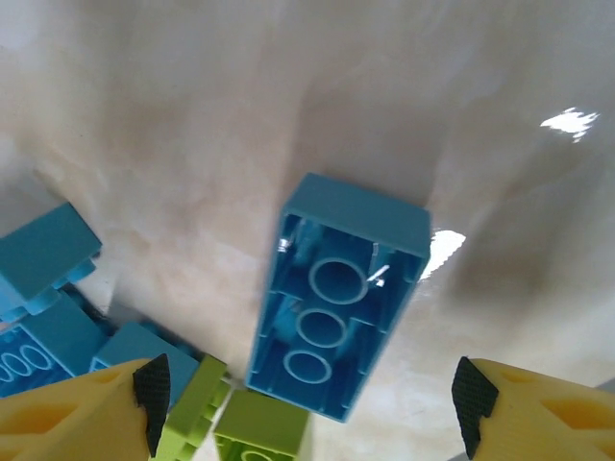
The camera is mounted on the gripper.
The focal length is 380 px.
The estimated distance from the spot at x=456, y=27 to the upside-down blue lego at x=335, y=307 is 6.6 cm.
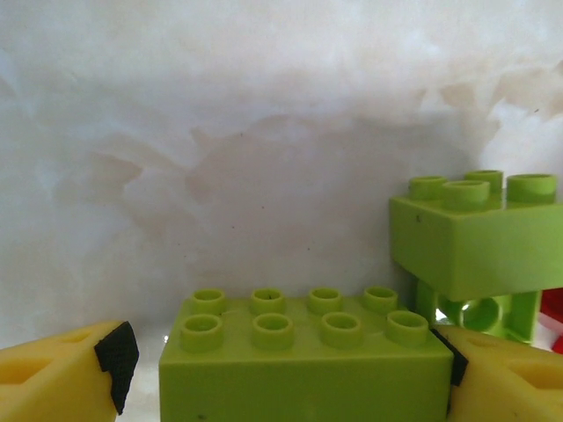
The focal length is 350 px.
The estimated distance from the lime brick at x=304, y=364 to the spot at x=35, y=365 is 5.6 cm.
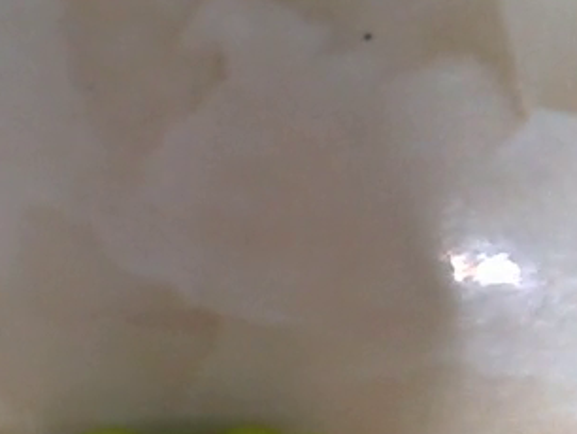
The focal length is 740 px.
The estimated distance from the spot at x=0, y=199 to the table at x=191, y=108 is 1.9 cm.
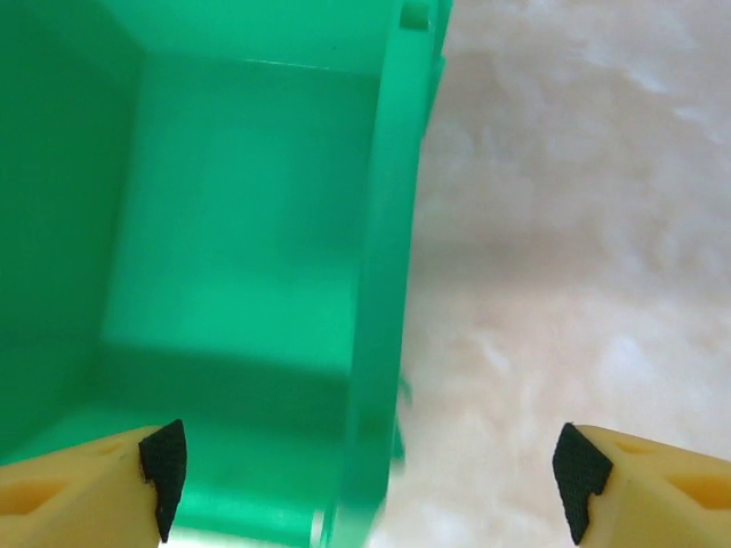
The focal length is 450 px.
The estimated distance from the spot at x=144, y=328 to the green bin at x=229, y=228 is 5.1 cm.
